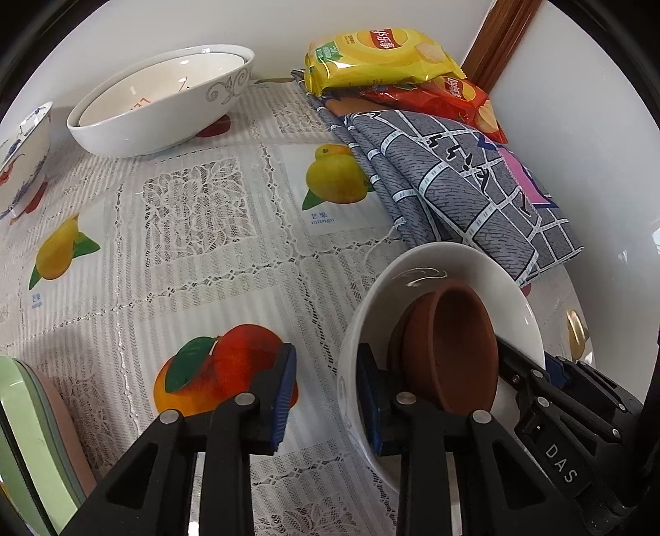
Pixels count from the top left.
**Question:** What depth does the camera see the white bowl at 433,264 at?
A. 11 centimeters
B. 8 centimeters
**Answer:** A. 11 centimeters

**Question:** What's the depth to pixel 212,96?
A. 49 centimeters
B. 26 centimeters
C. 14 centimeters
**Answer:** C. 14 centimeters

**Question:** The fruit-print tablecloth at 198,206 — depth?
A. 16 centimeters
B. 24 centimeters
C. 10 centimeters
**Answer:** A. 16 centimeters

